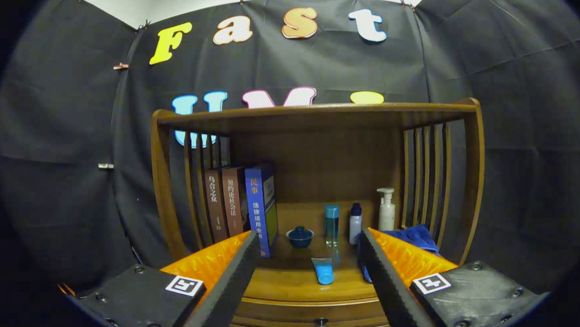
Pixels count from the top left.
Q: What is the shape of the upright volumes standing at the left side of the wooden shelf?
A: They are rectangular.
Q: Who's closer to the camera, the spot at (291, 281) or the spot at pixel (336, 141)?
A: The spot at (291, 281).
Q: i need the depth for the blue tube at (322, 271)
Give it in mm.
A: 415 millimeters.
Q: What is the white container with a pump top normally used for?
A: Dispensing liquid, such as soap or lotion
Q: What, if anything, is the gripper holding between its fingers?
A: The gripper does not appear to be holding anything.
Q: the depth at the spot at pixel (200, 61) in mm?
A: 918 millimeters.
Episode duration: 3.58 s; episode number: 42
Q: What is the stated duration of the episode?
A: 3.58 s
